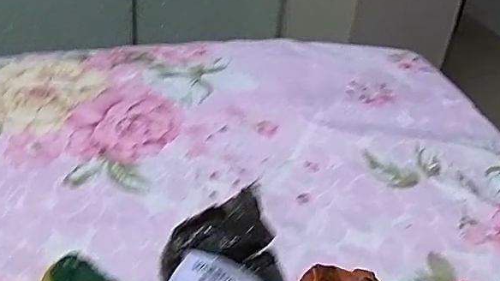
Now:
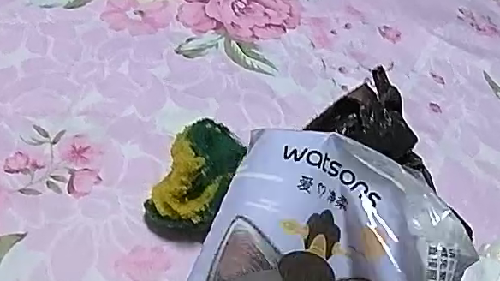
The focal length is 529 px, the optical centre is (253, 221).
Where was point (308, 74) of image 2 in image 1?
[181, 186]
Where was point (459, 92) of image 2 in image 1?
[332, 177]
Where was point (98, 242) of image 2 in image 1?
out of view
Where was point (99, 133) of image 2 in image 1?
out of view
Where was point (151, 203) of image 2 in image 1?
out of view
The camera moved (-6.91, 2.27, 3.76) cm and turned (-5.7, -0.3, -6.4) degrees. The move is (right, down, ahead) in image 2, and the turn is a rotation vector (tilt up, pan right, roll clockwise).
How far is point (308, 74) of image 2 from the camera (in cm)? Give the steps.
In image 1: (181, 186)
Lens distortion: too large to triangulate
Estimated depth ≈ 28.3 cm
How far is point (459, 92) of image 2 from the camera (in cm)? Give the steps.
In image 1: (332, 177)
Lens distortion: too large to triangulate
Estimated depth ≈ 30.2 cm
